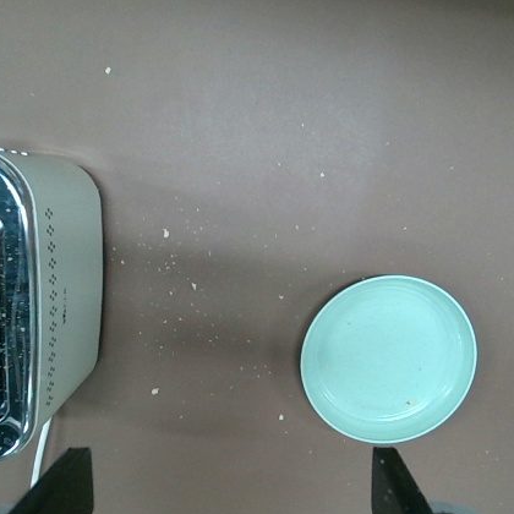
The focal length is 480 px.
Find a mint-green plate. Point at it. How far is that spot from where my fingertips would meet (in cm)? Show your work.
Where the fingertips would meet: at (233, 457), depth ≈ 16.4 cm
Mint-green plate: at (388, 359), depth ≈ 54.7 cm
Ahead = object depth - fingertip depth = 54.7 - 16.4 = 38.3 cm
Right of the fingertips ≈ 15.5 cm
Down from the fingertips ≈ 3.1 cm
Total distance = √(ahead² + right² + down²) = √(38.3² + 15.5² + 3.1²) = 41.4 cm
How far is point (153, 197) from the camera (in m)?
0.51
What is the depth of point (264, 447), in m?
0.57
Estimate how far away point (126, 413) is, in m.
0.56
